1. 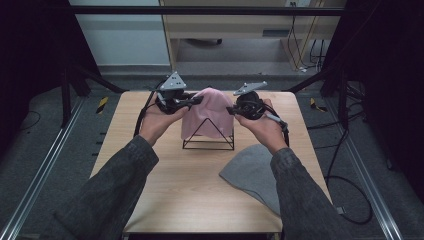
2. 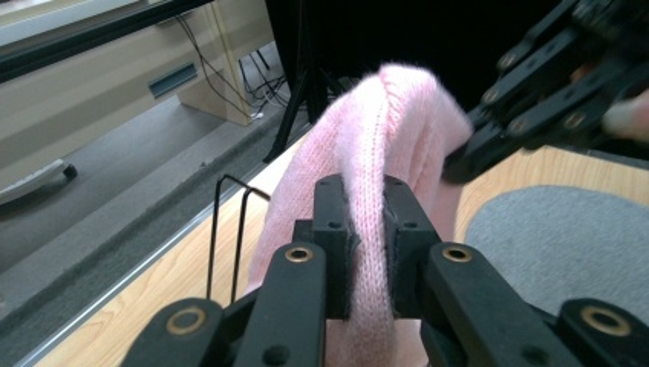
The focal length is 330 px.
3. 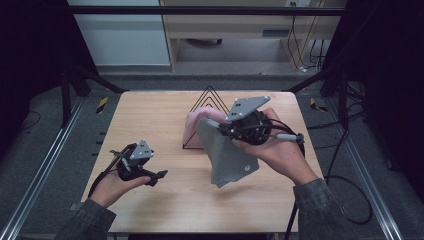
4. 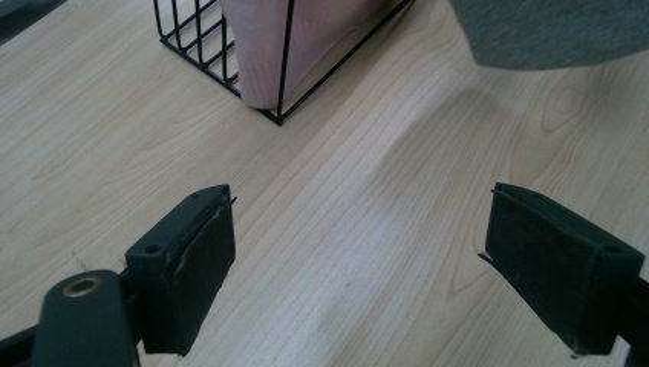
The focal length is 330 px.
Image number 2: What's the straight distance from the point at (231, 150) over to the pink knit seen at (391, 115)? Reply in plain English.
Around 1.51 meters, point to point.
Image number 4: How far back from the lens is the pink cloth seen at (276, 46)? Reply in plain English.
0.21 meters or so.
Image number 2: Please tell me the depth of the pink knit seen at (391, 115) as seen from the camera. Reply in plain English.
It's 0.11 meters away.
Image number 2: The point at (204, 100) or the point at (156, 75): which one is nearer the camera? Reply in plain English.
the point at (156, 75)
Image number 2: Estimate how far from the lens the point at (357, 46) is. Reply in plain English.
The point at (357, 46) sits about 1.42 meters away.
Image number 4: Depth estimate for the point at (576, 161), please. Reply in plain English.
Estimated at 0.21 meters.
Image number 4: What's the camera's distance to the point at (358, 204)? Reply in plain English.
0.21 meters, roughly.
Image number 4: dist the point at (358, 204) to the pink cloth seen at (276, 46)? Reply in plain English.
It's about 0.11 meters.
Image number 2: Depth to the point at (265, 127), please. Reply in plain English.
It's 1.65 meters away.
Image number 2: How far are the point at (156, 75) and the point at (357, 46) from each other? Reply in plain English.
Somewhere around 0.81 meters.
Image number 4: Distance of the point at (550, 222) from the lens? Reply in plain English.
Roughly 0.07 meters from the viewpoint.
